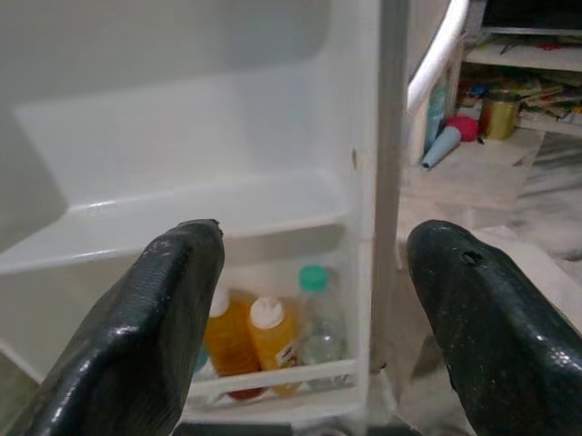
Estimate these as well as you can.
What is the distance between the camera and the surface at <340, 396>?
Relative to the camera, the surface at <340, 396> sits at a depth of 50.6 centimetres.
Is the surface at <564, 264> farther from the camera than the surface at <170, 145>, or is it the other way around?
In this photo, of the surface at <564, 264> and the surface at <170, 145>, the more distant one is the surface at <564, 264>.
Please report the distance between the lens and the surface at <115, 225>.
The surface at <115, 225> has a depth from the camera of 34.7 centimetres.
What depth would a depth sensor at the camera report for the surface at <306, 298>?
From the viewpoint of this photo, the surface at <306, 298> is 46.9 centimetres away.
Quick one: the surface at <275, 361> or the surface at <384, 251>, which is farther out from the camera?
Between the surface at <384, 251> and the surface at <275, 361>, the one lying at greater depth is the surface at <275, 361>.
